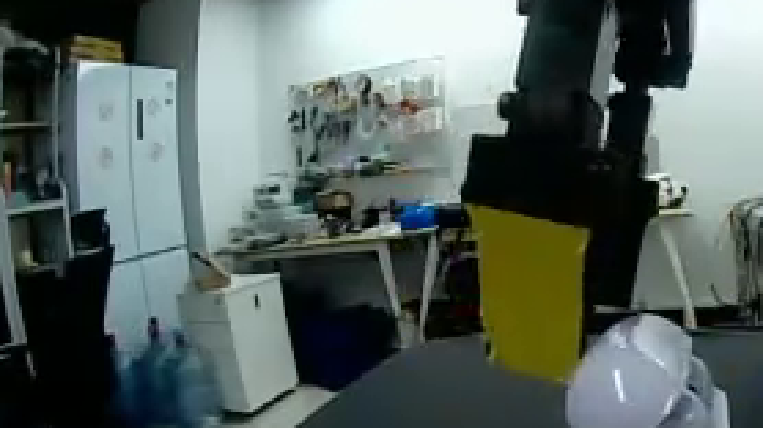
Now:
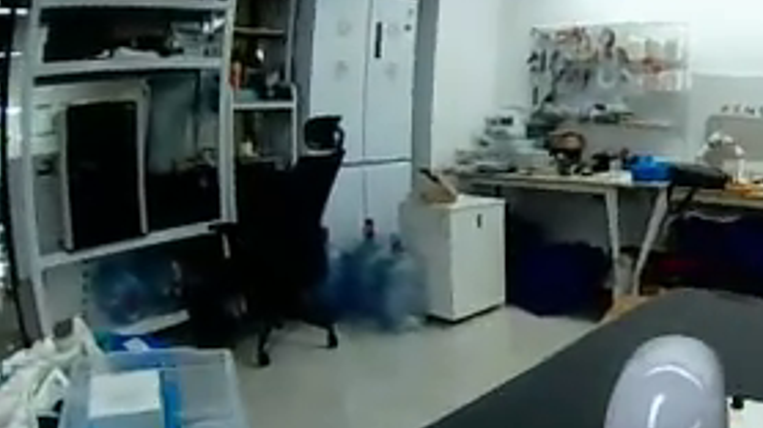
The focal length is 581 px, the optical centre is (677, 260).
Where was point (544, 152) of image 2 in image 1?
[313, 215]
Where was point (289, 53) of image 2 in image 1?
[55, 146]
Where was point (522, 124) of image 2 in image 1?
[289, 190]
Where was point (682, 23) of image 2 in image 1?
[436, 57]
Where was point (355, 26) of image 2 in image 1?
[116, 106]
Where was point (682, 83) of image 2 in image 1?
[441, 121]
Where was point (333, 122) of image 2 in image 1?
[98, 215]
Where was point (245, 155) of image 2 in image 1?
[25, 265]
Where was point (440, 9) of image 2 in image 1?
[198, 78]
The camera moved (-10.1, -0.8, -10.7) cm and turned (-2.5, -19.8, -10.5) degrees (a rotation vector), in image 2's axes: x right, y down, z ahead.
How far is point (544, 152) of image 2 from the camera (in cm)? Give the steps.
Same point in image 1: (313, 215)
Lens distortion: too large to triangulate
Depth by eye ~ 346.3 cm
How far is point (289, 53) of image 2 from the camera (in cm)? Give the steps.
Same point in image 1: (55, 146)
Lens distortion: too large to triangulate
Depth by eye ~ 256.4 cm
